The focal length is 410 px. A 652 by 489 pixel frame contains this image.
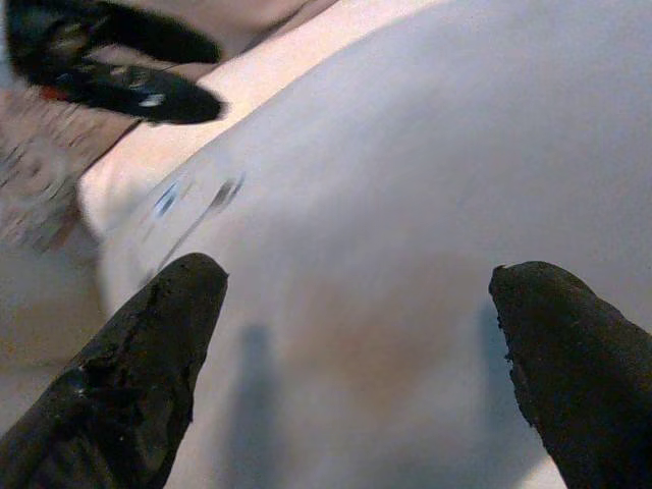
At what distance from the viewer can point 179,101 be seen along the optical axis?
0.179 metres

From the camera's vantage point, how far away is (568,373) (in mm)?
71

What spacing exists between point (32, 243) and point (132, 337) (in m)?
0.490

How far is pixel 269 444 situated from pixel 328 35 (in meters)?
0.471

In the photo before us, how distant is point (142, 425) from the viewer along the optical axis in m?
0.063

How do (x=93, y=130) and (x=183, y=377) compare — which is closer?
(x=183, y=377)

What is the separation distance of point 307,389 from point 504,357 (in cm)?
5.9

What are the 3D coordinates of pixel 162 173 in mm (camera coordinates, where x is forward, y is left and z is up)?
(410, 161, 68)

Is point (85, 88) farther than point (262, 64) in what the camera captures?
No

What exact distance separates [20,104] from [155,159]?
0.134m

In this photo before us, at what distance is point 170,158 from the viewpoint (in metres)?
0.420

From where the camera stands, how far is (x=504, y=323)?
89 millimetres

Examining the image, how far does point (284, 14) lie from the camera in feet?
1.720

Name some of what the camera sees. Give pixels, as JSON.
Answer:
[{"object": "grey pillow", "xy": [409, 205]}]

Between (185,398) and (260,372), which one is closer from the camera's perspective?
(185,398)

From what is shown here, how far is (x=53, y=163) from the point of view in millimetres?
435

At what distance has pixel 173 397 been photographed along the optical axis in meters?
0.070

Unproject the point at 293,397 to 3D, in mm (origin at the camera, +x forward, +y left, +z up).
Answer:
(128, 10, -48)
